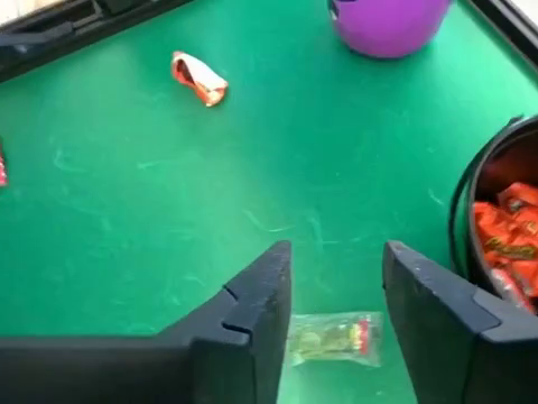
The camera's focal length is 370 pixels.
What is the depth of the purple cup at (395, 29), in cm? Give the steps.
True size ≈ 9.8 cm
Endpoints: (336, 29), (437, 29)
Size in pixels = 437 - 336 = 101 px
Distance from the camera = focal length * true size / size in pixels = 370 * 9.8 / 101 = 35.9 cm
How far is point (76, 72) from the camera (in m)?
0.434
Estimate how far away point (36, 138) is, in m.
0.401
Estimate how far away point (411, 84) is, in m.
0.374
